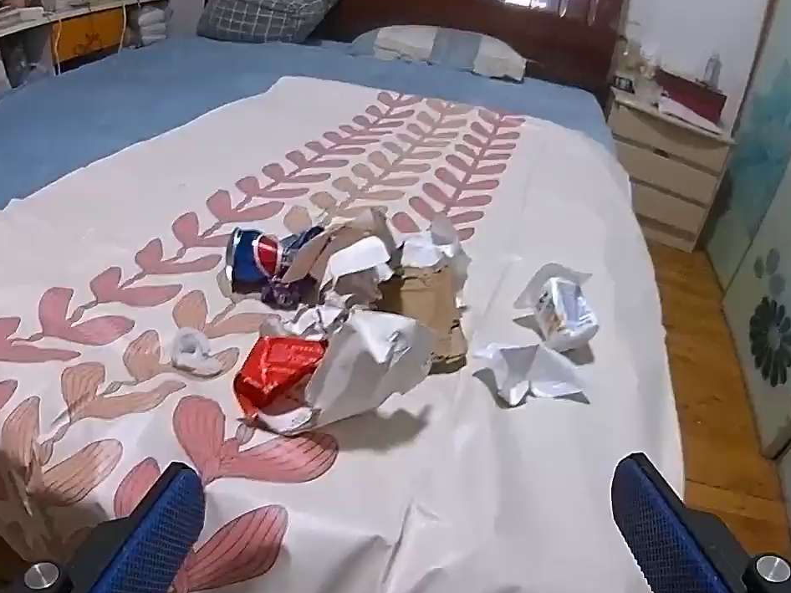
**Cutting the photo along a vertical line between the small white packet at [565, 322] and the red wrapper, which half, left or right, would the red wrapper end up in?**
left

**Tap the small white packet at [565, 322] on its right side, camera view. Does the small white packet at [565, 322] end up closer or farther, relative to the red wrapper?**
closer

